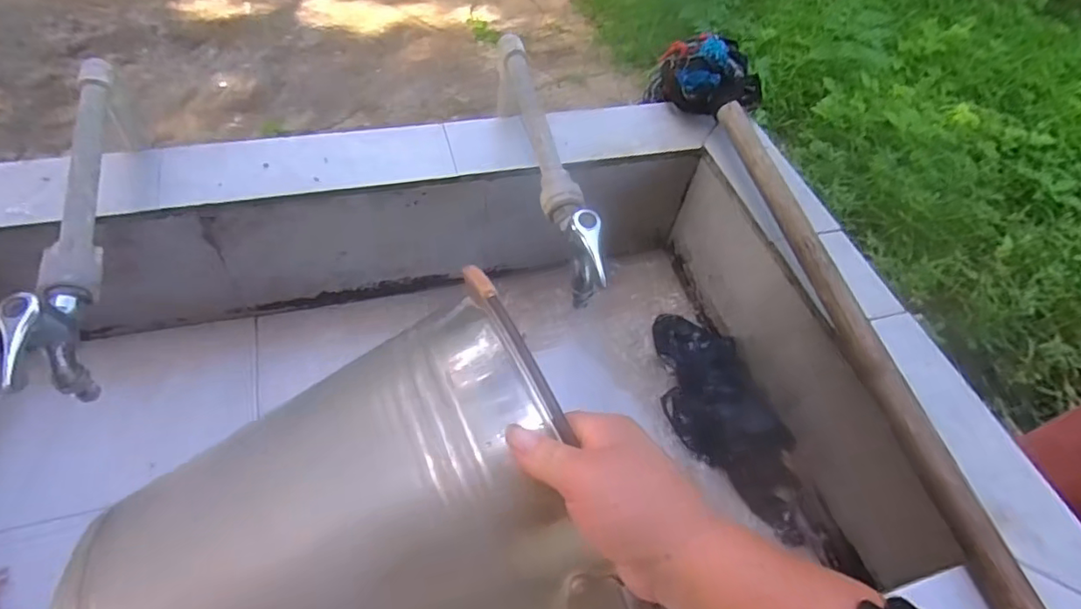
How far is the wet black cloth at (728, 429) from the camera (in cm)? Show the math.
Opposite edges: (657, 316), (802, 546)
Actual size ~ 32.0 cm
Size in pixels = sqrt((802 - 657)**2 + (546 - 316)**2) = 272 px
Focal length ~ 580 px
Distance from the camera = focal length * actual size / size in pixels = 580 * 32.0 / 272 = 68.2 cm
